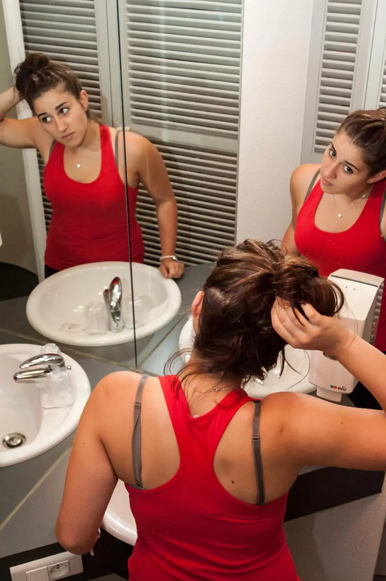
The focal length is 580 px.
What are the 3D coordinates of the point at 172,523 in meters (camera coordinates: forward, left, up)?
(0.99, 0.03, -0.40)

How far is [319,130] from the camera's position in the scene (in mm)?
1543

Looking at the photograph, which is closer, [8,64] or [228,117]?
[8,64]

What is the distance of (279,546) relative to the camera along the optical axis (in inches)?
43.5

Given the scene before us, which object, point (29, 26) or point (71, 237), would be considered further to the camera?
point (71, 237)

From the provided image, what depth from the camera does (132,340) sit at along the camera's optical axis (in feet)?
5.57

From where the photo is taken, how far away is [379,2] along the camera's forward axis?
1349mm

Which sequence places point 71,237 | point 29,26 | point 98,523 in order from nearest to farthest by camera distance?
point 98,523
point 29,26
point 71,237

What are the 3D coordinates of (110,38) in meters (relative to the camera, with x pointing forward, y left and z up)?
(1.35, 0.19, 0.59)

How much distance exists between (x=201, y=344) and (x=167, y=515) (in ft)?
0.98

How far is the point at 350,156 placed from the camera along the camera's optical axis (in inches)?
53.6

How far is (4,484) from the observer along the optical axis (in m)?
1.29

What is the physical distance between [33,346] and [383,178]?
102 centimetres

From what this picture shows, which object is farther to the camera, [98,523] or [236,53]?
[236,53]

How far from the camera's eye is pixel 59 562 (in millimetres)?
1204

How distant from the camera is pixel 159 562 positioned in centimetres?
107

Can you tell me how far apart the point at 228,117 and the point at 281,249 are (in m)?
0.66

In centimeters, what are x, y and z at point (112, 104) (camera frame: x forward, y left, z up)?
(142, 20, 46)

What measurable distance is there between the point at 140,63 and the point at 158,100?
11 cm

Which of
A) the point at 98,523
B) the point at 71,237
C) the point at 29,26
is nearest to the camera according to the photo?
the point at 98,523

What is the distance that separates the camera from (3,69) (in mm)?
1312

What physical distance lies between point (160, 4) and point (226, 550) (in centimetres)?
127

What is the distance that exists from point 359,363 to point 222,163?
914 millimetres
